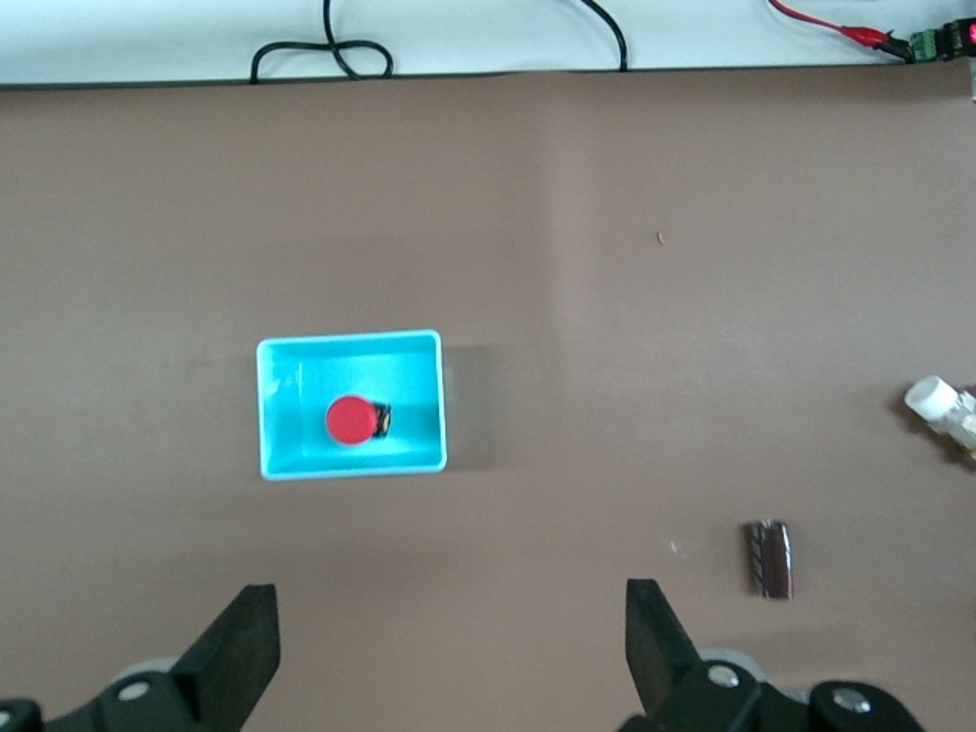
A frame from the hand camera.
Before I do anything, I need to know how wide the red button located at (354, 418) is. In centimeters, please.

I'd put it at 3.8 centimeters.

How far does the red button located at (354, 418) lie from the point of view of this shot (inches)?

Around 17.6 inches.

